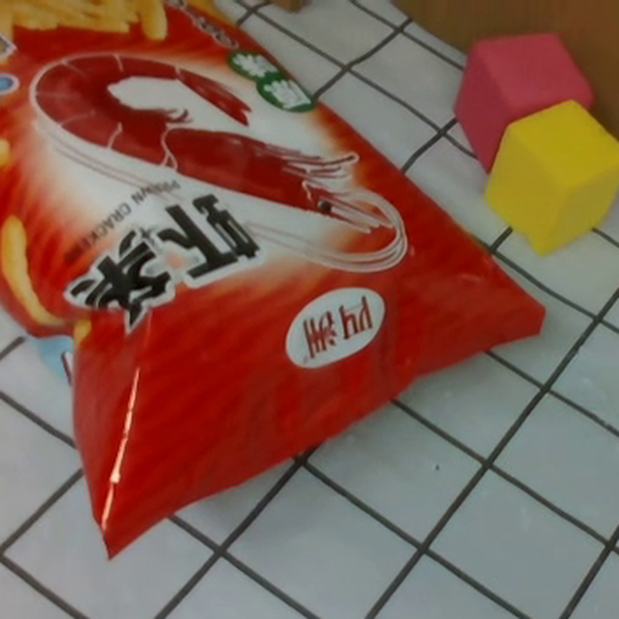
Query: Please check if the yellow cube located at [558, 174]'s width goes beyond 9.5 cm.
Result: no
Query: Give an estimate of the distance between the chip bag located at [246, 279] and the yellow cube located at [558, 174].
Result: Close to 13.6 cm.
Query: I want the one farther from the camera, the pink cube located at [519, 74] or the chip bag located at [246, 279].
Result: The pink cube is further away.
